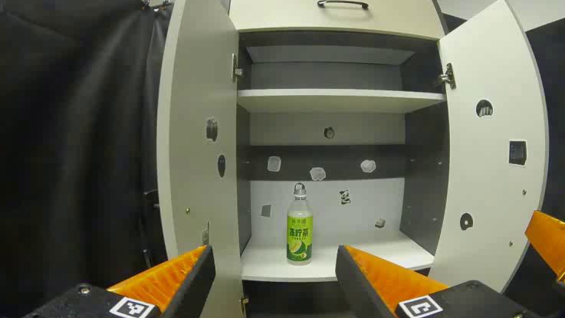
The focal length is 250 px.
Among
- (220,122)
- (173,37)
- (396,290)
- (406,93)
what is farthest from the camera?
(406,93)

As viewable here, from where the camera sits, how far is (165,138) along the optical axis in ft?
0.670

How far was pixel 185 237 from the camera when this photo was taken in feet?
0.765

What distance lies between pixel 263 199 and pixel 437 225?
1.606 ft

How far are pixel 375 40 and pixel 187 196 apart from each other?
53.7 centimetres

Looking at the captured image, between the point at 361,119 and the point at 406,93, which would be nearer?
the point at 406,93

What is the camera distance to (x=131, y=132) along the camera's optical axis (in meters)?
0.725

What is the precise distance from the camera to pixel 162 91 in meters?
0.202

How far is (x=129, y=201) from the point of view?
27.90 inches

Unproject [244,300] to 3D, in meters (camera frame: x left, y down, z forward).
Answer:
(0.085, 0.378, 0.479)

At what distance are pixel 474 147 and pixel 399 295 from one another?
0.415 meters

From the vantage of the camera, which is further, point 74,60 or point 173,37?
point 74,60

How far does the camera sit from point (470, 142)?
366 mm

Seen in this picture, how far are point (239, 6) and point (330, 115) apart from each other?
42.9cm

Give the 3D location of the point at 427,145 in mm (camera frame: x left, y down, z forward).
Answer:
(-375, -34, 555)

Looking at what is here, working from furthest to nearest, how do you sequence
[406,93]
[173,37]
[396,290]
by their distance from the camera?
[406,93]
[173,37]
[396,290]

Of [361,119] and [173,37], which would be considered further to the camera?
[361,119]

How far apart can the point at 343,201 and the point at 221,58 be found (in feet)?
1.850

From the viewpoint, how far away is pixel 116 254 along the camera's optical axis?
1.967 ft

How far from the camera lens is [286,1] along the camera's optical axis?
17.10 inches

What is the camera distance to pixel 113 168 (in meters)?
0.637

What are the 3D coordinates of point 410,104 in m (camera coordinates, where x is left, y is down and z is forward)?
(-0.320, -0.148, 0.537)

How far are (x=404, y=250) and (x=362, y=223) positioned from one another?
18.5 centimetres
